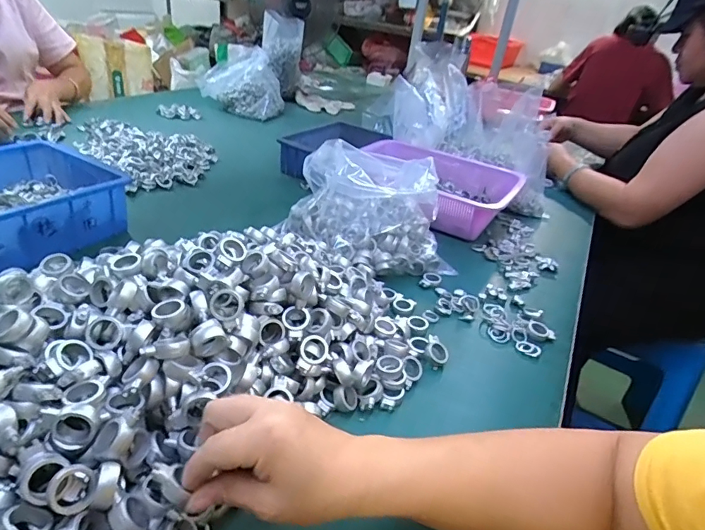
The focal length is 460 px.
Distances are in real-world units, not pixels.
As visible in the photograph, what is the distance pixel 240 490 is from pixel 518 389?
0.318 metres

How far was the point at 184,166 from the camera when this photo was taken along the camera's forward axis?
874mm

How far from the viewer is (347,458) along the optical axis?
11.18 inches

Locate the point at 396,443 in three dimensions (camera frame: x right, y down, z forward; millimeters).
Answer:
(31, 123, 317)

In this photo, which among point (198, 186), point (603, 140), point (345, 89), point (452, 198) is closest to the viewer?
point (452, 198)

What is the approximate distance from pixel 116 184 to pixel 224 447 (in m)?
0.473

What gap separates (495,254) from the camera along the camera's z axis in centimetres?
72.4

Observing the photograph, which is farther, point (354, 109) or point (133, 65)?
point (133, 65)

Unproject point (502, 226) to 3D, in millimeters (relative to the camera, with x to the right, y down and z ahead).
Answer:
(270, -69, 823)

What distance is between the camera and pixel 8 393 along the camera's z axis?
29.9cm

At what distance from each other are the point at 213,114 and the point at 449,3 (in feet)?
4.762

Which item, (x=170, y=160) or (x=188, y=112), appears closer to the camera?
(x=170, y=160)

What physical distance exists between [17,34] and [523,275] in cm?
121.9

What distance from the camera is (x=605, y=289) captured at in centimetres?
95.9

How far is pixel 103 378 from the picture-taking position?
32.1 cm

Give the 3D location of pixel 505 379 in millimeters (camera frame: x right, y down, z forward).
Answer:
(165, 123, 492)

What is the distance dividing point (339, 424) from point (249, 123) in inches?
39.50

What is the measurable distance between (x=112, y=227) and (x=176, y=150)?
330 mm

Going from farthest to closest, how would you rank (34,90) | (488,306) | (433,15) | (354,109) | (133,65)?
1. (133,65)
2. (433,15)
3. (354,109)
4. (34,90)
5. (488,306)

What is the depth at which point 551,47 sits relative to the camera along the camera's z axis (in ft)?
6.443

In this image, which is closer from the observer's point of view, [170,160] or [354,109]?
[170,160]

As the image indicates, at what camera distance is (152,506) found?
288 mm

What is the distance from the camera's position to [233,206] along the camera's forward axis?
85.0 centimetres
